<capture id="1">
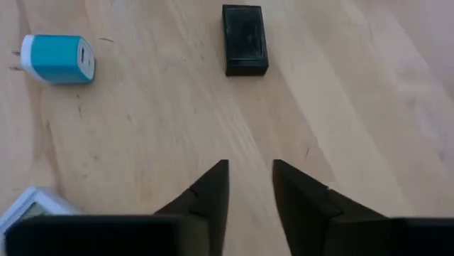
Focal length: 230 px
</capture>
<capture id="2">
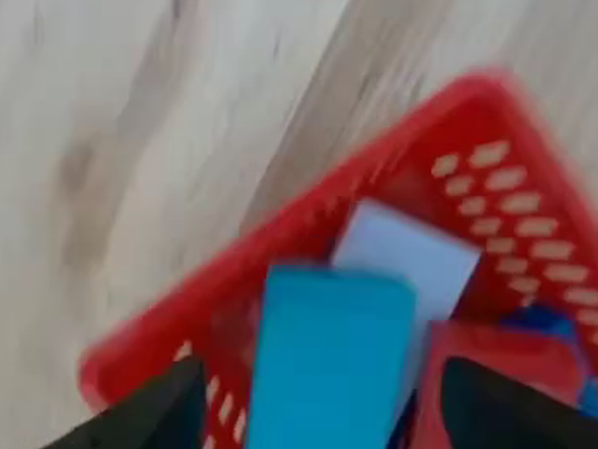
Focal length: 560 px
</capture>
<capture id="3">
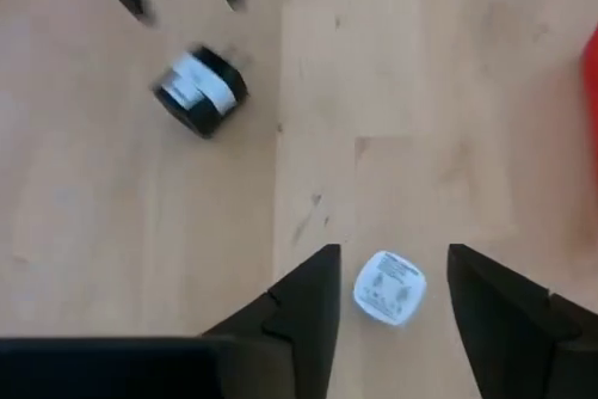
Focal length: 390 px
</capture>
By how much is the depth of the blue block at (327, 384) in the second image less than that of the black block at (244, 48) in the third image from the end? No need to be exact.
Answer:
6 cm
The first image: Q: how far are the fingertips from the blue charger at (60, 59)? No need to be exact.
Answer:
About 15 cm
